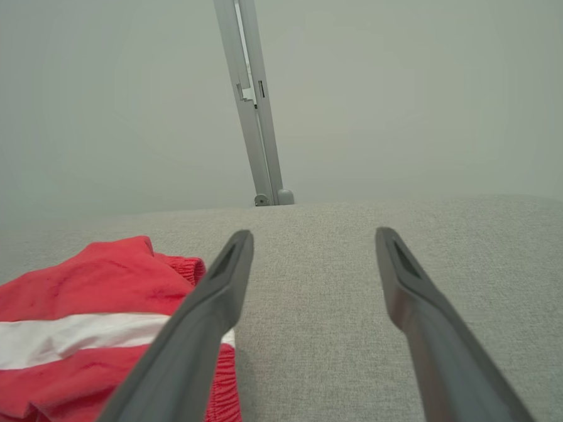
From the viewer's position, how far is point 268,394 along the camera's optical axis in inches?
8.51

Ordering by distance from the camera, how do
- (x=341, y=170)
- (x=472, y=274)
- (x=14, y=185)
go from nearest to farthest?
(x=472, y=274)
(x=341, y=170)
(x=14, y=185)

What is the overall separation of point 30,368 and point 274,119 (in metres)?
0.606

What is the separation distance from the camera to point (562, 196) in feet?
2.202

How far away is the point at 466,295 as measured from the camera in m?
0.260

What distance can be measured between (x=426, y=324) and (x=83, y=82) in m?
0.869

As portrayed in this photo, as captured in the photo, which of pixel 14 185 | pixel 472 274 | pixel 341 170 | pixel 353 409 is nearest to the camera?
pixel 353 409

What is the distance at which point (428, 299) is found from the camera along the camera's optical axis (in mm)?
75

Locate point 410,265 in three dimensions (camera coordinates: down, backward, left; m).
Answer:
(0.016, -0.088, -0.038)

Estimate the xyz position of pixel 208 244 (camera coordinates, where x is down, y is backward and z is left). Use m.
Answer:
(0.042, -0.389, 0.089)

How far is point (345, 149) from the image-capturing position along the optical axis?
714mm

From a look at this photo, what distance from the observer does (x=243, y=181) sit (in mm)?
784

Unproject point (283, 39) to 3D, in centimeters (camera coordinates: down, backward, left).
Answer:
(-34.5, -62.5, -0.6)

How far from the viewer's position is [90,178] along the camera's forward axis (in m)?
0.849

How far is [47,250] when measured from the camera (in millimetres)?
438

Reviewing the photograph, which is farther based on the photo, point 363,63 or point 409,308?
point 363,63

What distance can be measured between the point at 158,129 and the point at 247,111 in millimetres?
222

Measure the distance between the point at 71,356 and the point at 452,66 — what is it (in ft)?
2.371

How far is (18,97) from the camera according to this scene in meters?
0.764

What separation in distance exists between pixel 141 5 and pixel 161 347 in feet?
2.458

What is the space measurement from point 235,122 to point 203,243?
1.314 feet

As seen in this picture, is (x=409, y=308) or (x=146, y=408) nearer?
(x=146, y=408)

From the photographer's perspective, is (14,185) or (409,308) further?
(14,185)
